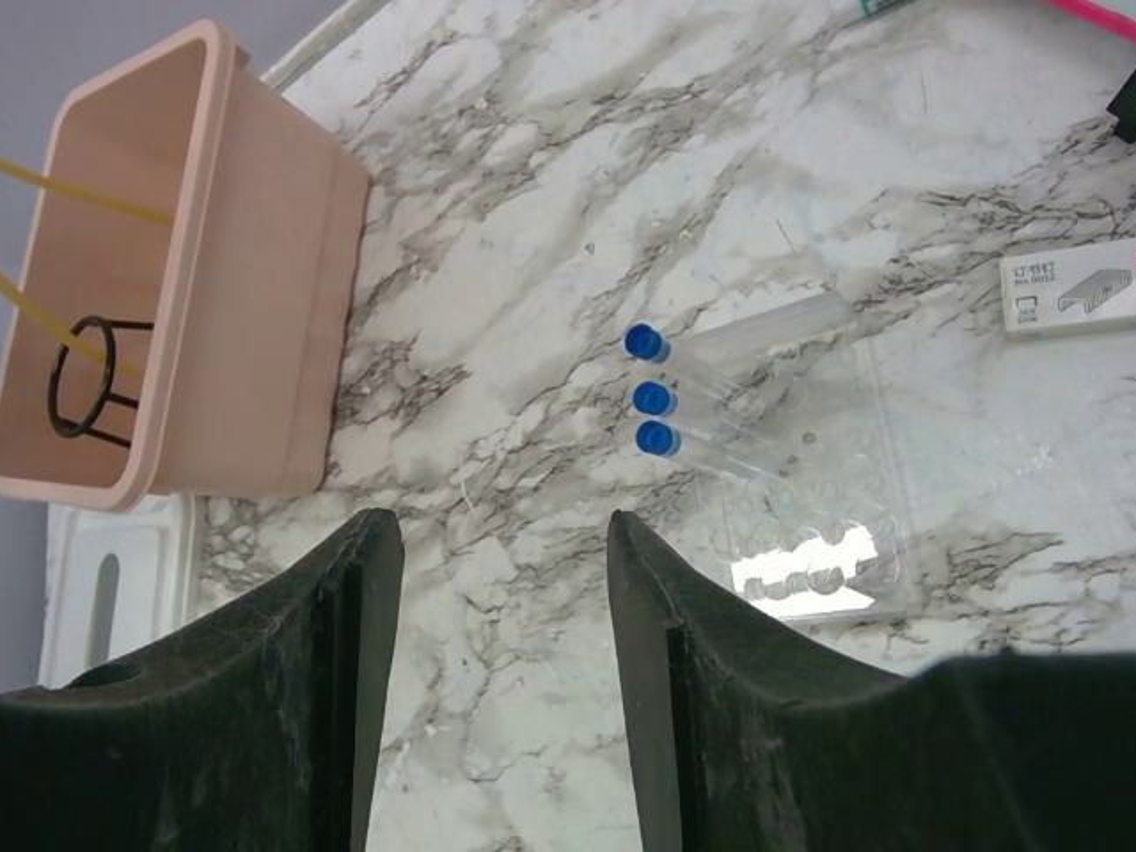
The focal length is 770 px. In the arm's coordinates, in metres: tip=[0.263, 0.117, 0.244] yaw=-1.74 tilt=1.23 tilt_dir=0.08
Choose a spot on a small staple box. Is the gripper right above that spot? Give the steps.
Small staple box: pixel (1092, 286)
Where the gripper would land: (836, 593)
Error right in the picture ≈ 0.109 m
Error up in the picture ≈ 0.104 m
Picture right, in the arm's axes = (cos(yaw), sin(yaw)) = (cos(-1.74), sin(-1.74)) = (-0.168, -0.986)
Picture up, in the arm's axes = (-sin(yaw), cos(yaw)) = (0.986, -0.168)
Move = error right × picture right + error up × picture up = 0.109 × (-0.168, -0.986) + 0.104 × (0.986, -0.168) = (0.084, -0.125) m
Goal = tip + move = (0.263, 0.117) + (0.084, -0.125) = (0.347, -0.008) m
Distance to move = √(0.084² + (-0.125)²) = 0.151 m
Lined up (within 0.02 m)? 0.151 ≥ 0.02, so no
